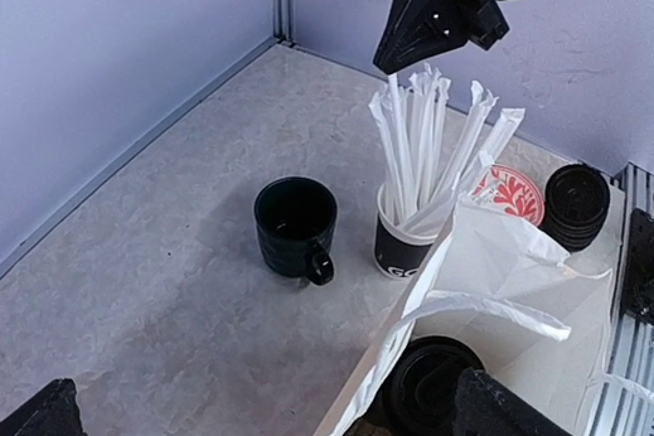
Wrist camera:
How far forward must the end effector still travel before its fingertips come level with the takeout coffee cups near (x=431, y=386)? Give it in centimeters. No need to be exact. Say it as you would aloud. thirteen centimetres
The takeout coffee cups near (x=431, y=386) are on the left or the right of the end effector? right
